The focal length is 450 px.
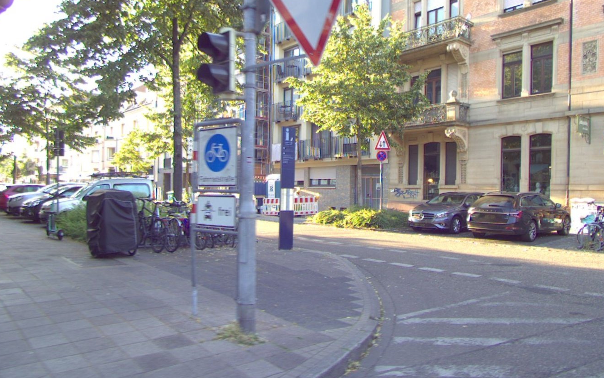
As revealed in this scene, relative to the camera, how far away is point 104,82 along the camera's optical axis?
38.2ft

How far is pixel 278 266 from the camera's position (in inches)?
319

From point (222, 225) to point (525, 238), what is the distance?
12467 mm

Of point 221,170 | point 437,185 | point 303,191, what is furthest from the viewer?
point 303,191

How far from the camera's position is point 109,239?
8.14 m

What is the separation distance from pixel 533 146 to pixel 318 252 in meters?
14.5

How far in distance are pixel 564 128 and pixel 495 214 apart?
763 centimetres

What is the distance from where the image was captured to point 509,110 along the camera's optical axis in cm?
2068

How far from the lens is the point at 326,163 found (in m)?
29.2

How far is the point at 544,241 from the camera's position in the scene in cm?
1377

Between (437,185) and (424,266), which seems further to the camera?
(437,185)

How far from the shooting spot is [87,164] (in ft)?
205

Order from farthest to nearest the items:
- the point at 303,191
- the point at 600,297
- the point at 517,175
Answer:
the point at 303,191
the point at 517,175
the point at 600,297

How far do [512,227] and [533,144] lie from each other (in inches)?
306

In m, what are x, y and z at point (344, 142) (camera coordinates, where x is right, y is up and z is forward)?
(2.61, 2.80, 28.37)

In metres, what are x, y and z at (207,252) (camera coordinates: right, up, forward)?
(-2.02, -1.29, 9.39)

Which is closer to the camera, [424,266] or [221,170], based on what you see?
[221,170]

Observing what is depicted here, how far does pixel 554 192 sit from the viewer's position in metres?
19.3

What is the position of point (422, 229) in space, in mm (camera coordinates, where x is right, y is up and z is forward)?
(4418, -1435, 16811)

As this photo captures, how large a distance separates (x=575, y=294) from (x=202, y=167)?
19.0ft

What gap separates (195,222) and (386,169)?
71.2ft

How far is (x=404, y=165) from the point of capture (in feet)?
81.0
